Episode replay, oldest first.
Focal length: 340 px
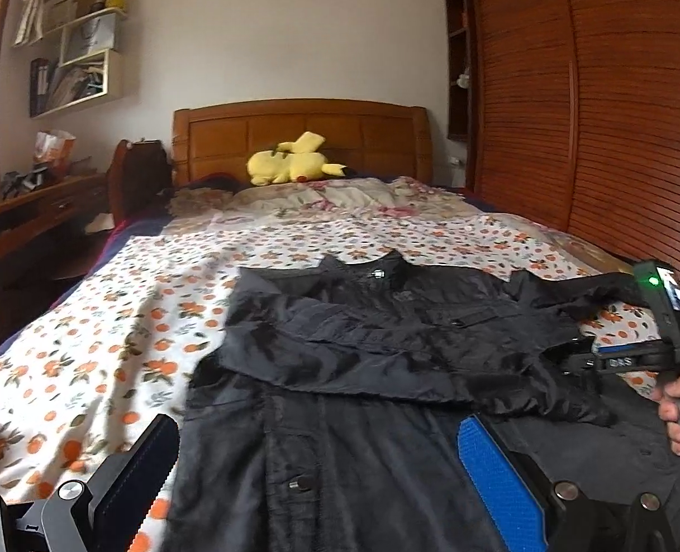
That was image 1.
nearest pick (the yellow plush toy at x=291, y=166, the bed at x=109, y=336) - the bed
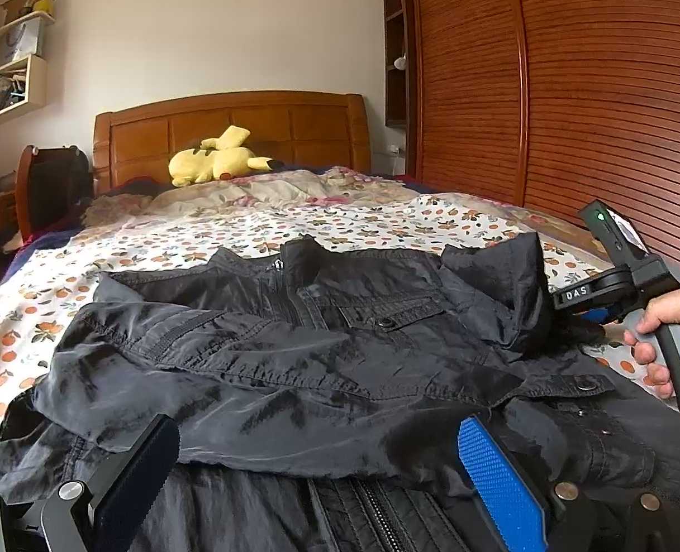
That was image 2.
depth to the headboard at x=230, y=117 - 1.59 m
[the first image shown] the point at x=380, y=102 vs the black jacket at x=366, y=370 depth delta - 1.50 m
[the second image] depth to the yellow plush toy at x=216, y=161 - 1.44 m
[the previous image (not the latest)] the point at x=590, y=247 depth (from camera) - 0.78 m
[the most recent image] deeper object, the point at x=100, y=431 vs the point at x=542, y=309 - the point at x=542, y=309
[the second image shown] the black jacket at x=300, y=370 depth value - 0.24 m
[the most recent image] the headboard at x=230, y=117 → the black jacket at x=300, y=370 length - 1.70 m
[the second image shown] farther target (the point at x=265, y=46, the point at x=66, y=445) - the point at x=265, y=46
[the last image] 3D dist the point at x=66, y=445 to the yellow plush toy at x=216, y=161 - 1.48 m
